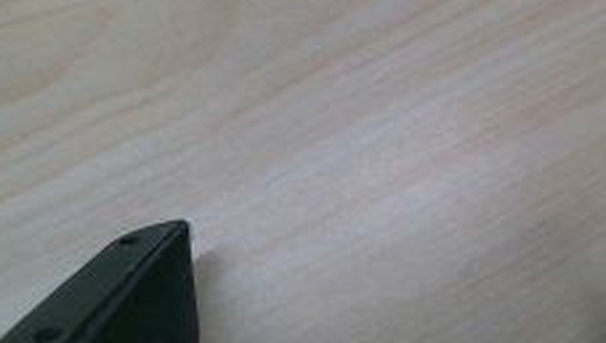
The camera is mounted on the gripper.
Question: What is the distance between the camera and the point at (543, 30)?
Answer: 122 mm.

Question: What's the camera's distance to the point at (54, 62)?
Answer: 121 mm.

Question: Depth to the point at (253, 283), please.
Answer: 104 mm.

Question: How far is the point at (522, 163) from me, looking through this camera?
Answer: 111 mm.

Question: How far from the camera would you say the point at (508, 91) is?
Answer: 117 mm.

Question: Between the point at (320, 219) and the point at (522, 163), what's the distance?
Answer: 42 mm.

